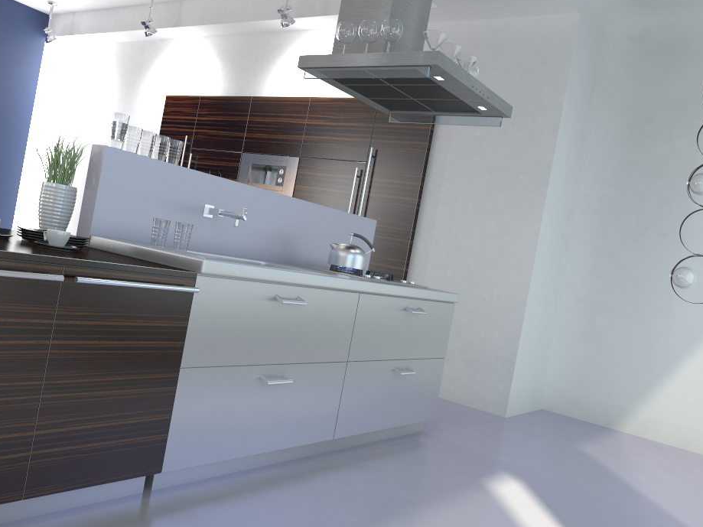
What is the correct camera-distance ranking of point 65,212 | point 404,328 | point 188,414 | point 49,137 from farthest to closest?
point 49,137 > point 404,328 > point 65,212 > point 188,414

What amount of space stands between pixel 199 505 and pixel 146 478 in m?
0.25

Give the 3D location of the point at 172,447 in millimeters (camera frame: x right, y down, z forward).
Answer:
(-676, 694, 2557)

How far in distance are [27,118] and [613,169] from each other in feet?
24.3

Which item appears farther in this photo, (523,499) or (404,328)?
(404,328)

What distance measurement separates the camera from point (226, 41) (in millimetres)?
7524

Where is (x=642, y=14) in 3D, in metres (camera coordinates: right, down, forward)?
(2.48, -2.12, 5.80)

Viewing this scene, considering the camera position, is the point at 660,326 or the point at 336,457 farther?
the point at 660,326

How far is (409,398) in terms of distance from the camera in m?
4.02

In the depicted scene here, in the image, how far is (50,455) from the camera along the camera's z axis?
214cm

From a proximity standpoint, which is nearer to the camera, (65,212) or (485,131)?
(65,212)

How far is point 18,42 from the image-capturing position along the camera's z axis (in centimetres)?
882

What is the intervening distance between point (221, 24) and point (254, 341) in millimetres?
5296

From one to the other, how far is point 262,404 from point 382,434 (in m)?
1.21

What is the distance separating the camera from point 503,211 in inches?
216

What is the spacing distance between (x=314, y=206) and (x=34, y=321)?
7.53 feet

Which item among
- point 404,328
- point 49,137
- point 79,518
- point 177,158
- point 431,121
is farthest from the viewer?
point 49,137

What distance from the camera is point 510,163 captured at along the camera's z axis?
549 centimetres

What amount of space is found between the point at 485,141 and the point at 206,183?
116 inches

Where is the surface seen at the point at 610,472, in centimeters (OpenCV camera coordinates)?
(160, 129, 419)

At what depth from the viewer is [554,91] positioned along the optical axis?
210 inches

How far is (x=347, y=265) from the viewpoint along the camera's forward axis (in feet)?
12.5

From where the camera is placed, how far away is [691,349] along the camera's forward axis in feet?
17.7
